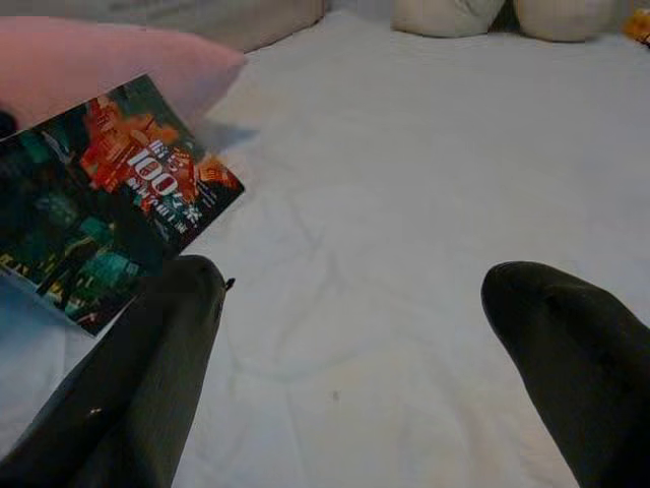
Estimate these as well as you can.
The depth of the surface at (x=28, y=113) is 12 in.
The image puts the surface at (x=338, y=174) at a depth of 18 in.
Comparing how far the surface at (x=232, y=204) and the surface at (x=359, y=45) are from the camera, the nearer is the surface at (x=232, y=204).
For the surface at (x=116, y=92) versus the surface at (x=262, y=361), closer to the camera is the surface at (x=262, y=361).
Looking through the camera, the surface at (x=389, y=247) is about 14 in away.
In the real scene, the surface at (x=389, y=247) and the surface at (x=359, y=45) are separated by 28 in, point to point.
